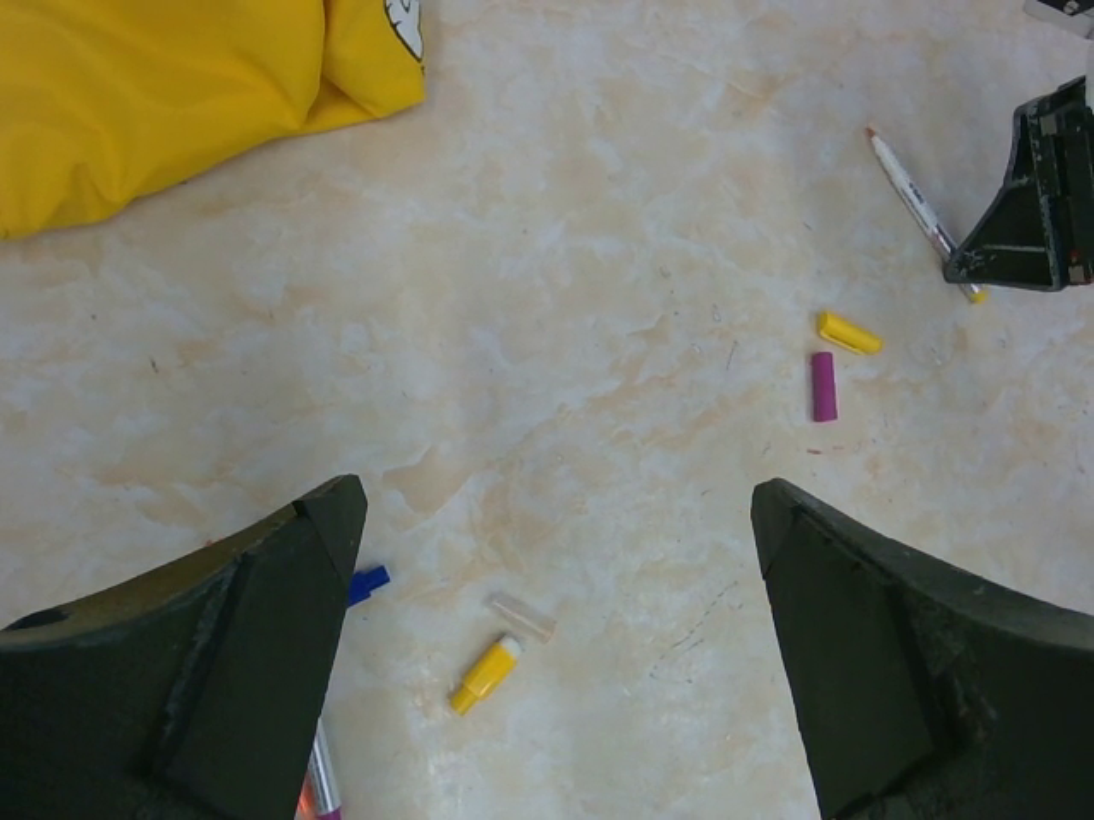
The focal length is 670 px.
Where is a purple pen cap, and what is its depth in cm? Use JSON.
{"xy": [826, 386], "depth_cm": 38.5}
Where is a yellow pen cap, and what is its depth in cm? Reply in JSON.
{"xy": [848, 333], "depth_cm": 39.4}
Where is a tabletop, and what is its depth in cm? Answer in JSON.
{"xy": [597, 205], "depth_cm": 37.7}
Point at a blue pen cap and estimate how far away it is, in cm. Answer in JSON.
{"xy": [366, 583], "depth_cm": 30.2}
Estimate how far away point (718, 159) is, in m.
0.404
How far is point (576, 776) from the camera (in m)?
0.320
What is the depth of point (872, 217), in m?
0.427
